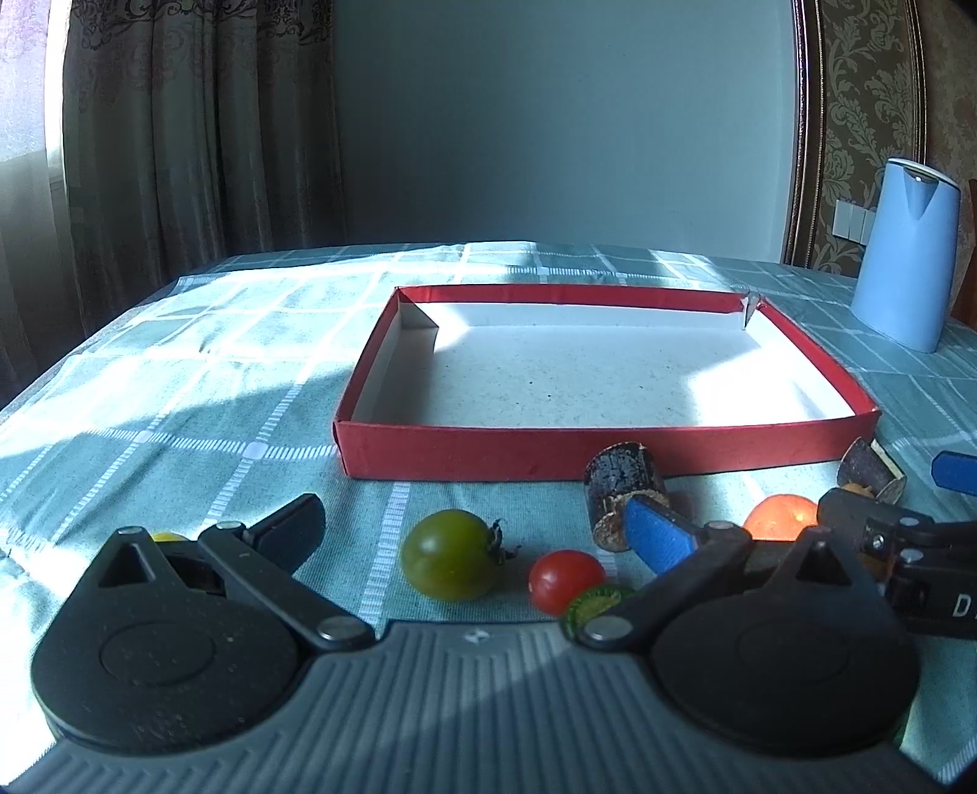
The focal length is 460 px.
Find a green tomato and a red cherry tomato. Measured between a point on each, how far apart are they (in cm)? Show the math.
Green tomato: pixel (448, 554), depth: about 14.6 cm
Red cherry tomato: pixel (565, 581), depth: about 14.4 cm
Gap in the image plane: about 4.1 cm
Depth gap = 14.6 - 14.4 = 0.2 cm
Distance = sqrt(gap in the image plane^2 + depth gap^2) = sqrt(4.1^2 + 0.2^2) = 4.1 cm
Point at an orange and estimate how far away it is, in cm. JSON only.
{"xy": [779, 517], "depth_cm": 14.9}
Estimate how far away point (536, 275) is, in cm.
48.9
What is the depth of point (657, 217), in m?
1.04
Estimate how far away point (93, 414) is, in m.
0.26
